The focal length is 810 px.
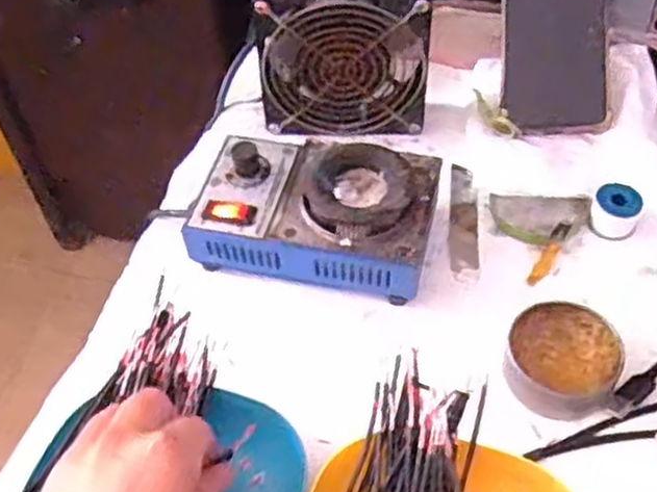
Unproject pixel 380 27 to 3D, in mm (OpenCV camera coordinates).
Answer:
(36, -149, 551)

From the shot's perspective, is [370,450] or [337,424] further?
[337,424]

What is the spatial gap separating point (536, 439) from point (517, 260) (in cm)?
12.7

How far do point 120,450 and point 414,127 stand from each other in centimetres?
35.0

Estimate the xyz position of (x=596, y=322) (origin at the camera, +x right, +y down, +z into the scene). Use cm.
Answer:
(15.4, 4.4, 46.3)

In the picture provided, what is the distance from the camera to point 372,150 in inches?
20.14

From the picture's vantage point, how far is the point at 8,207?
1176mm

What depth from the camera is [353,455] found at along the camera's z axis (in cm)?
41.2

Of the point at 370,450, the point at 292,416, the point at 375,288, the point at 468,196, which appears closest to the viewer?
the point at 370,450

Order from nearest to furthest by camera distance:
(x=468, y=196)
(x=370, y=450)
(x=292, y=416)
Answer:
(x=370, y=450), (x=292, y=416), (x=468, y=196)

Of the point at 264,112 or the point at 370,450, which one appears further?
the point at 264,112

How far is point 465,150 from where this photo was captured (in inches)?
23.05

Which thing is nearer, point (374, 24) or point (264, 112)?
point (374, 24)

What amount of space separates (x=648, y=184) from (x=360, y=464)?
289mm

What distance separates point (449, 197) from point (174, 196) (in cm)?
19.9

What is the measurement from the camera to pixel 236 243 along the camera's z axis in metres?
0.503

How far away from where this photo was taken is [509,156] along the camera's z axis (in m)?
0.572

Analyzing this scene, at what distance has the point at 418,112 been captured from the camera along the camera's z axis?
596 mm

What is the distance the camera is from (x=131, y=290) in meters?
0.527

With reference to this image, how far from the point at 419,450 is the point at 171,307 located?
0.160 metres

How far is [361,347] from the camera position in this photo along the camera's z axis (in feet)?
1.580

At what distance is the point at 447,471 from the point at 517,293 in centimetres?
15.5

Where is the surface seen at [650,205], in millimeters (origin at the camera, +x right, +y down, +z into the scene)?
(217, -27, 543)
